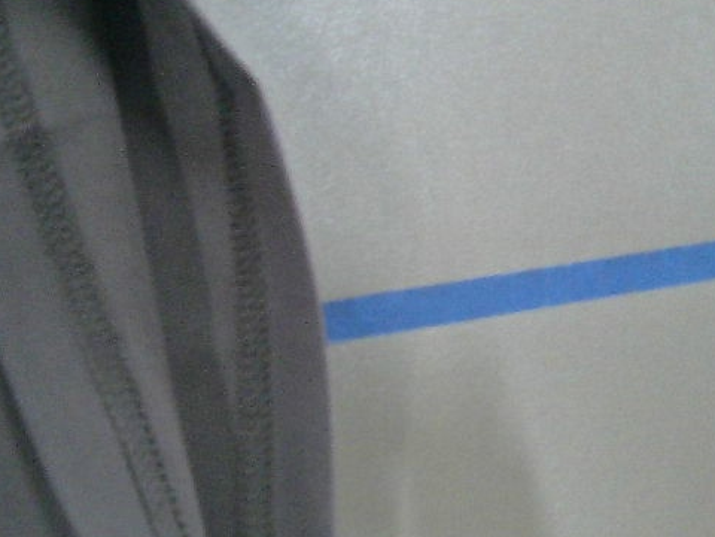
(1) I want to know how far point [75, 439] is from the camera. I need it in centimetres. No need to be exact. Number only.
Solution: 14
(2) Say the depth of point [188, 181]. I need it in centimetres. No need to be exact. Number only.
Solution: 15
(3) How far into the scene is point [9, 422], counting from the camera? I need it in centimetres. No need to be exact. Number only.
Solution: 14
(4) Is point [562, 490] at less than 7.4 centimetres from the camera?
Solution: no
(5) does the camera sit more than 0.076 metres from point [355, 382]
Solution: yes
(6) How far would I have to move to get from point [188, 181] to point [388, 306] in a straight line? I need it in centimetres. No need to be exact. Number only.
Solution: 5
